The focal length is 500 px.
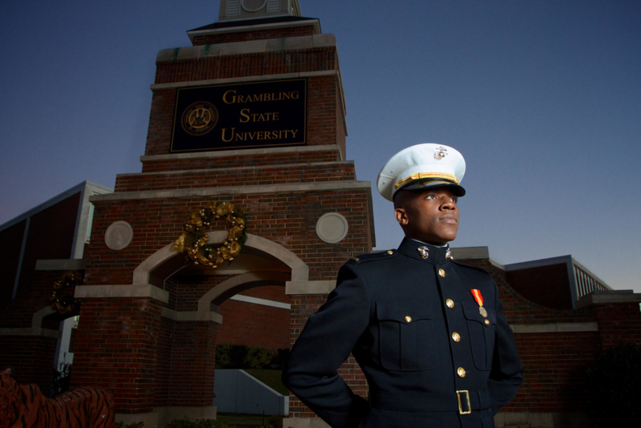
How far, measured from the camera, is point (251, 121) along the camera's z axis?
9859mm

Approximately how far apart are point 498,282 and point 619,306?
7.41 ft

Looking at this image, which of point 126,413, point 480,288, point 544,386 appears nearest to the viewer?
point 480,288

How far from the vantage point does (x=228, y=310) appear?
20.2 metres

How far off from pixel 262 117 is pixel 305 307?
4027mm

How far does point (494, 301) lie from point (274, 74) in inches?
337

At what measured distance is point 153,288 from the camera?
338 inches

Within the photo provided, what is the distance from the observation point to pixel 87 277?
344 inches

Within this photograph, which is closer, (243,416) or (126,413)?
(126,413)

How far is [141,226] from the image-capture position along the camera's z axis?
351 inches

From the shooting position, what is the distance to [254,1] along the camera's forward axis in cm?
1255

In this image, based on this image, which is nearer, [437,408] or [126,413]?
[437,408]

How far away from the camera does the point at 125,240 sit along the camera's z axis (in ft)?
29.1

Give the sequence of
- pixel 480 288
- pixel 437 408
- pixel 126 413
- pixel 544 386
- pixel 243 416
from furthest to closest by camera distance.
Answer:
pixel 243 416
pixel 544 386
pixel 126 413
pixel 480 288
pixel 437 408

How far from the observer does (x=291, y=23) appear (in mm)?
11141

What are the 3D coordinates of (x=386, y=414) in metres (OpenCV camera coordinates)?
(0.25, 0.75, 1.85)

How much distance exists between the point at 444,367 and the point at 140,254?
7.69 meters

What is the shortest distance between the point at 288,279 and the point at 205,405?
3225mm

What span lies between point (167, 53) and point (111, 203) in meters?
3.62

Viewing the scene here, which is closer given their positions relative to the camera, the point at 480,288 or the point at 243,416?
the point at 480,288

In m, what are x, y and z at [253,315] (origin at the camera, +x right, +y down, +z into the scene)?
(-2.88, 4.36, 21.39)

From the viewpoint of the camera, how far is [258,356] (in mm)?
19531

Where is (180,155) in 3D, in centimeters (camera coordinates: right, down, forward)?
(-276, -115, 980)
